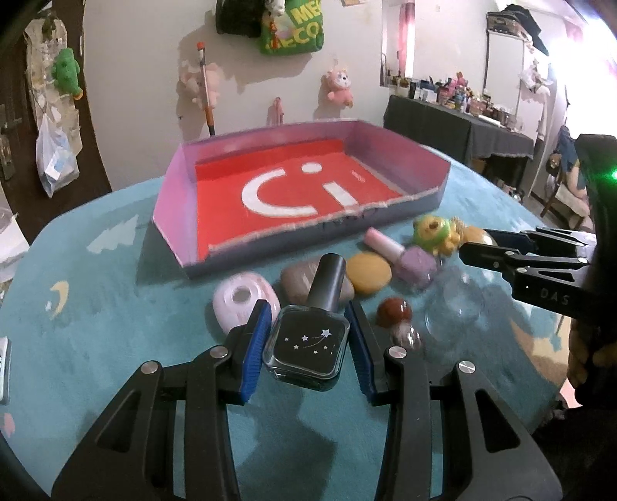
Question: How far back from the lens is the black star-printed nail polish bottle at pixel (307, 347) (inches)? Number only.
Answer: 3.7

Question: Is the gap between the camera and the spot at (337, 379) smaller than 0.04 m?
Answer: No

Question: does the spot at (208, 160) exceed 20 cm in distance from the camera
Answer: Yes

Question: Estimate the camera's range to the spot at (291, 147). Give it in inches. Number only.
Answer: 14.5

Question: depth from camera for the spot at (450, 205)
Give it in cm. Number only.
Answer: 28.9

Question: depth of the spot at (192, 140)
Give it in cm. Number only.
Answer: 110.0

